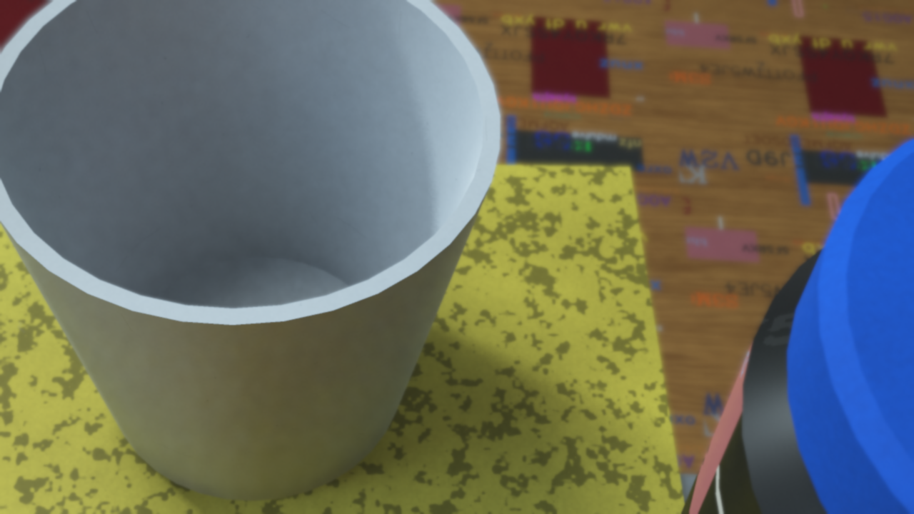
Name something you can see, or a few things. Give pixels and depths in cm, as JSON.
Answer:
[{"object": "cup", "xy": [245, 214], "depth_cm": 30.6}]

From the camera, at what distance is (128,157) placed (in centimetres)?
28.1

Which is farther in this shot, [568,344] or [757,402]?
[568,344]

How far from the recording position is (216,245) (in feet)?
1.014

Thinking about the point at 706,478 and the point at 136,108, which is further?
the point at 136,108

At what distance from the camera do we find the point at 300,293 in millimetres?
309

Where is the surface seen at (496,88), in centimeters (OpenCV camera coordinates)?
(3.7, -15.9, 135.2)

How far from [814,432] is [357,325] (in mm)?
107

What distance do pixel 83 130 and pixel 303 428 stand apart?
7.0 cm

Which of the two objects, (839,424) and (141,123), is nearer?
(839,424)

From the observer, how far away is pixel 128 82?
0.892ft

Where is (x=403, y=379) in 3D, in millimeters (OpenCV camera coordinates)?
(-10, 23, 270)

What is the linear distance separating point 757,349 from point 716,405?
1.023 metres

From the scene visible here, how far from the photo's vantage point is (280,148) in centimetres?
29.4

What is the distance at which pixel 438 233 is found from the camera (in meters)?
0.227

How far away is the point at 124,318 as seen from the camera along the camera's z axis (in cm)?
21.8

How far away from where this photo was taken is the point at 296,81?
283 millimetres

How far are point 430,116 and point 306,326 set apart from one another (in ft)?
0.208
